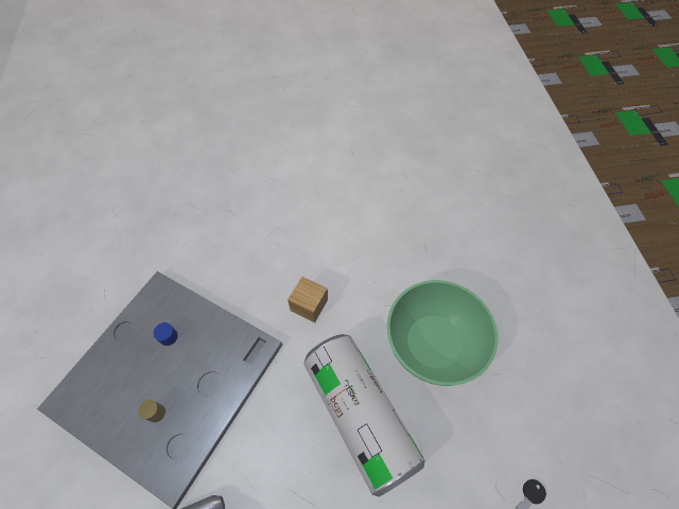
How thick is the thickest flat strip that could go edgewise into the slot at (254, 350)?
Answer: 0.010 m
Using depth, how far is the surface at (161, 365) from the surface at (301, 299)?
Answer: 0.153 m
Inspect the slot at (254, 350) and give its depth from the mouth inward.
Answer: 0.008 m
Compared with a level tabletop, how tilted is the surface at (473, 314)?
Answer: 63°
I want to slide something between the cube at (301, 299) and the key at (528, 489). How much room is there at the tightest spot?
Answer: 0.246 m
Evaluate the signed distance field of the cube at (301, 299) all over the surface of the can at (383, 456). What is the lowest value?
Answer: 0.037 m
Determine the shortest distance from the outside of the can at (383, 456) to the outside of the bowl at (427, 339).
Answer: 0.026 m
